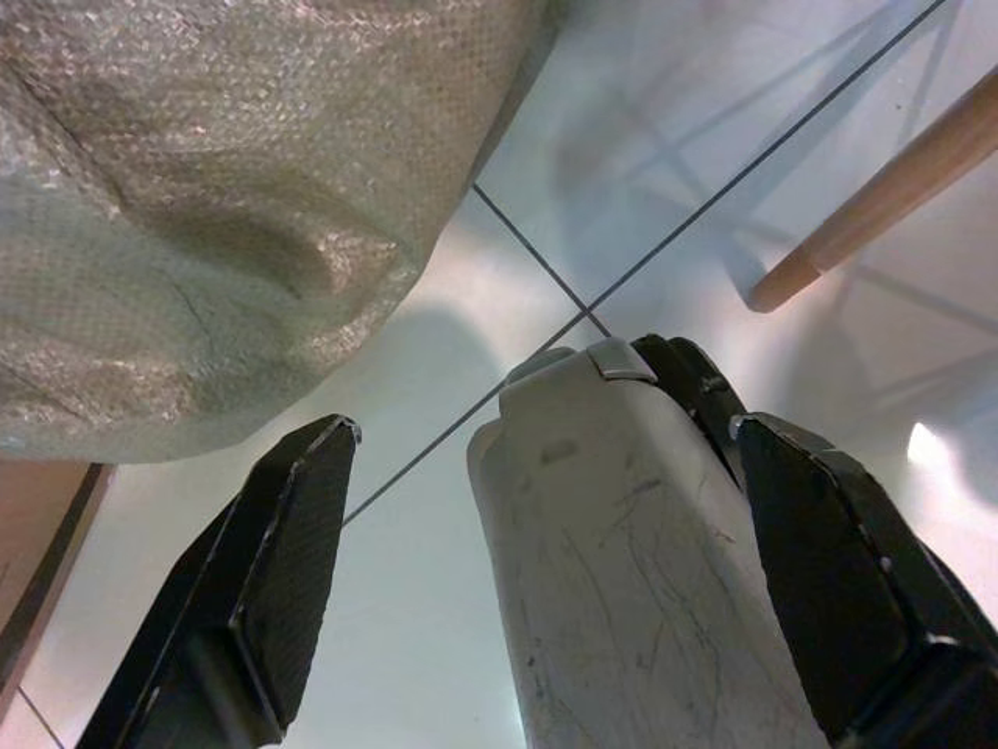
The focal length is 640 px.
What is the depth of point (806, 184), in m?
0.41
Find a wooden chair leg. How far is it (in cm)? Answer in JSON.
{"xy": [958, 141], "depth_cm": 25.5}
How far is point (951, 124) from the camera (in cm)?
25.7
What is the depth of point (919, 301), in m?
0.40
